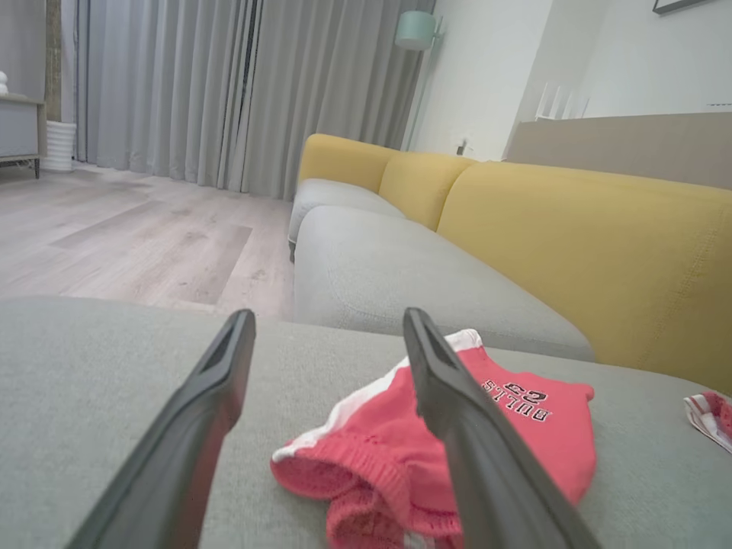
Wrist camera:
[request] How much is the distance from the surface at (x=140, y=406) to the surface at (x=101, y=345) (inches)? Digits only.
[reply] 4.0
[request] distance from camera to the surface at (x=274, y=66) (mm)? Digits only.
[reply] 3265
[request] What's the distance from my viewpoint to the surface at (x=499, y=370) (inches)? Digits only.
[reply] 16.2
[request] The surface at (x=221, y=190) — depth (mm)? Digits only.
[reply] 3335
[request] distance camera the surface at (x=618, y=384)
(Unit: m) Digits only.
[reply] 0.504
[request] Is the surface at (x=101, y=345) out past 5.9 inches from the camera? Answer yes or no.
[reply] yes
